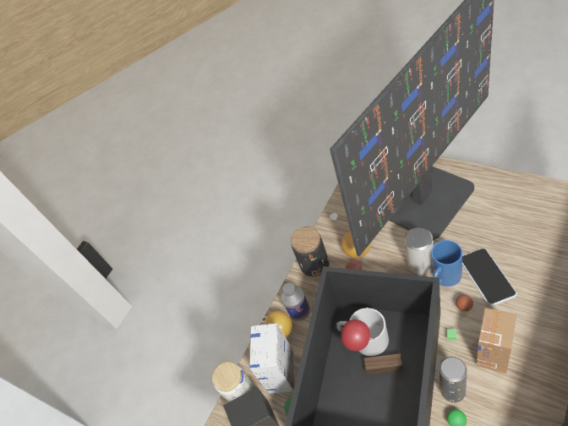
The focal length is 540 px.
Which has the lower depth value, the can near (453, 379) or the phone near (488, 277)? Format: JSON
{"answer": "can"}
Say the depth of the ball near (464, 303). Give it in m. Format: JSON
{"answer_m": 1.29}
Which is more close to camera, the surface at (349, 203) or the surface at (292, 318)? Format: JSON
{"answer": "surface at (349, 203)"}
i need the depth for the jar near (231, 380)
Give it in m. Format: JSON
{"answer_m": 1.20}
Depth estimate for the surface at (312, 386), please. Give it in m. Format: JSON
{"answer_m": 1.21}
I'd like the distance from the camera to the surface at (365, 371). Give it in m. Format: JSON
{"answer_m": 1.28}
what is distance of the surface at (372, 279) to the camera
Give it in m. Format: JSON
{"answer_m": 1.25}
